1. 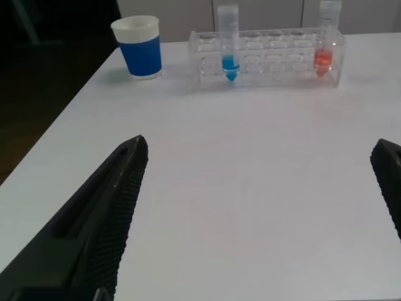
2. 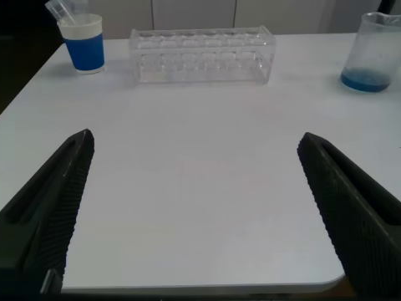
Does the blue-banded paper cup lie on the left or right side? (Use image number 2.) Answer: left
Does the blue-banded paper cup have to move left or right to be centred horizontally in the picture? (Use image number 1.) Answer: right
